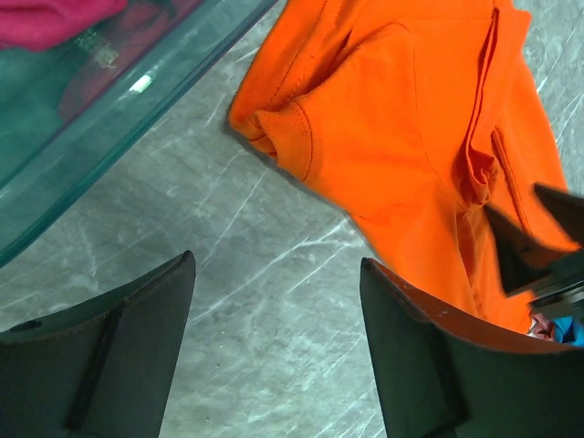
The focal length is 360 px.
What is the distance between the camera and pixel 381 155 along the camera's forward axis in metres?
0.249

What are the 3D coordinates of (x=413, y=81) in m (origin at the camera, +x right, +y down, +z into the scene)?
(0.084, -0.096, 0.243)

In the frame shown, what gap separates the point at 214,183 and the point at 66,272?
3.40 inches

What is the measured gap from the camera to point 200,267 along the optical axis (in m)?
0.213

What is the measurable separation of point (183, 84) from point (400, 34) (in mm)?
178

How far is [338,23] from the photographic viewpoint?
7.92 inches

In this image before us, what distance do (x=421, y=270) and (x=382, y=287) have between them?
240 millimetres

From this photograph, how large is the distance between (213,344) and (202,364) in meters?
0.015

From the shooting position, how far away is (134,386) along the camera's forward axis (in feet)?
0.311

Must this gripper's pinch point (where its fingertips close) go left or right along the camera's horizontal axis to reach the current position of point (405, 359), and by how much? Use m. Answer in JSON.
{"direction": "right", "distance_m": 0.035}

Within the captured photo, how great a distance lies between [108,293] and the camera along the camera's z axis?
0.331 ft

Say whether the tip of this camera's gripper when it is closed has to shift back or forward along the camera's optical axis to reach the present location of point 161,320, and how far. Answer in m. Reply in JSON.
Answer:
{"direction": "back", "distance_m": 0.037}

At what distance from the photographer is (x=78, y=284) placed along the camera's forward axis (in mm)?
178

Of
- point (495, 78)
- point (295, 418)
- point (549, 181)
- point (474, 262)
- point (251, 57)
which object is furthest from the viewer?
point (549, 181)

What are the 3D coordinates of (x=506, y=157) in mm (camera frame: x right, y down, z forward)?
(217, -64, 356)

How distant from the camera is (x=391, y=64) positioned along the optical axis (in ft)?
0.729

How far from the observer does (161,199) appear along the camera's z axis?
18.8cm

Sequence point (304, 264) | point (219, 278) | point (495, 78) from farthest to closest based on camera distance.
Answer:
point (495, 78) > point (304, 264) > point (219, 278)

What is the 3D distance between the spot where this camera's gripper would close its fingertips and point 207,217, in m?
0.073

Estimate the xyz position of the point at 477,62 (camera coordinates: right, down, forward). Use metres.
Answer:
(0.149, -0.126, 0.281)

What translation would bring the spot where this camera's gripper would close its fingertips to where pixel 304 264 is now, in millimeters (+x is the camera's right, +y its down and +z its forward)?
(16, 13, 111)

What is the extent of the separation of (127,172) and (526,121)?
37.6 cm

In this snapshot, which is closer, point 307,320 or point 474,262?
point 307,320

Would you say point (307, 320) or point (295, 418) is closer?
point (307, 320)

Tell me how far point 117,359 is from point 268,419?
9.60 inches

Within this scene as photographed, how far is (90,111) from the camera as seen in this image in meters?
0.088

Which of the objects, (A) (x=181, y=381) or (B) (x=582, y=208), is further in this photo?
(B) (x=582, y=208)
